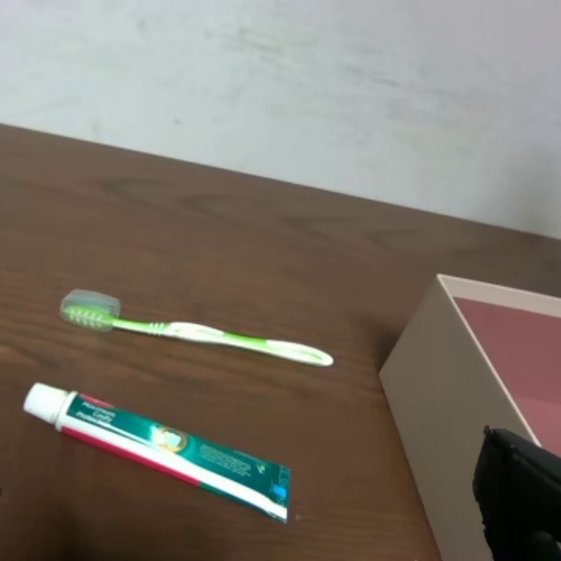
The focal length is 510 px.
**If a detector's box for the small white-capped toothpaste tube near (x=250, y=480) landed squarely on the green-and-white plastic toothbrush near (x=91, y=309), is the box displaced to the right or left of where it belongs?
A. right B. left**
B

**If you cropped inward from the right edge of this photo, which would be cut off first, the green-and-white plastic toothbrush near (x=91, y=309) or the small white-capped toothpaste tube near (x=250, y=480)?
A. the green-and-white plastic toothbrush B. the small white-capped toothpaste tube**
B

